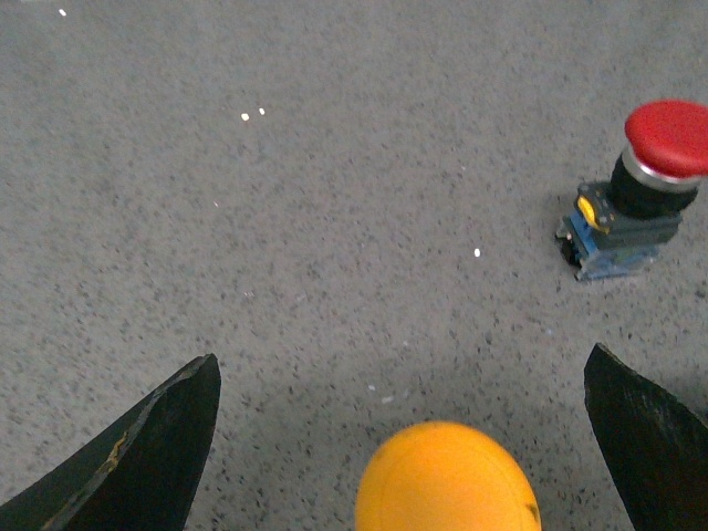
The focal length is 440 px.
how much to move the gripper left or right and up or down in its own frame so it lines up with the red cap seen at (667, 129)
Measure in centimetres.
Right 10.5 cm, up 3.5 cm
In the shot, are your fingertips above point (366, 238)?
No
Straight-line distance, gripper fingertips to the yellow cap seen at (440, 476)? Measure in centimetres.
2.5 cm
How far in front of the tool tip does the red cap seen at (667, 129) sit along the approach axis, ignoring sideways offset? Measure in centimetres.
8.5 cm
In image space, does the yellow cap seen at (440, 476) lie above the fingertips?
No
